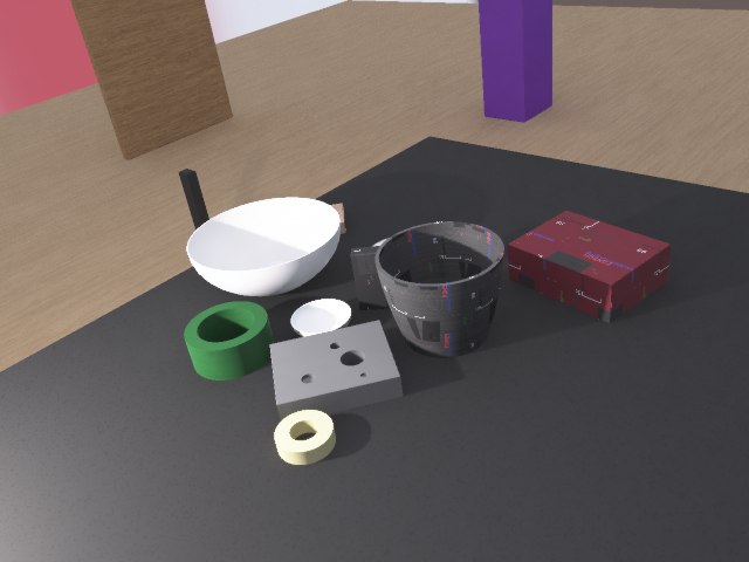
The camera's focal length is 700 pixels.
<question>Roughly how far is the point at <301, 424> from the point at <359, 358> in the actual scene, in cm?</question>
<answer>12.1</answer>
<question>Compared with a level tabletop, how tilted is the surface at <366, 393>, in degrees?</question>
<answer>90</answer>
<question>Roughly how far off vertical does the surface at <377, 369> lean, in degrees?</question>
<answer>90</answer>
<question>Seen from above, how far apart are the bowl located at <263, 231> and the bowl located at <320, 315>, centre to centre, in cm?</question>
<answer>17.2</answer>
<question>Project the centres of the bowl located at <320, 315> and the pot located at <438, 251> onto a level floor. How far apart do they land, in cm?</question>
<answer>16.8</answer>
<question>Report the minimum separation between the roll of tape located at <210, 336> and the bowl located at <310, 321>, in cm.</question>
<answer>2.7</answer>
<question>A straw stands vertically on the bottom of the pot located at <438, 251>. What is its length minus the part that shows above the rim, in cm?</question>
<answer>11.8</answer>
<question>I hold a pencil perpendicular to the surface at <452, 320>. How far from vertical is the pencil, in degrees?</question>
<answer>79</answer>
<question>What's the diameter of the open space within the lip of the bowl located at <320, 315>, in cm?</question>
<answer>7.8</answer>
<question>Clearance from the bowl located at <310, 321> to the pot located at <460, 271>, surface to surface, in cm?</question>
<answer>6.3</answer>
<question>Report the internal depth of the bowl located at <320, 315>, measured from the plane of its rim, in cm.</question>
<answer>1.9</answer>
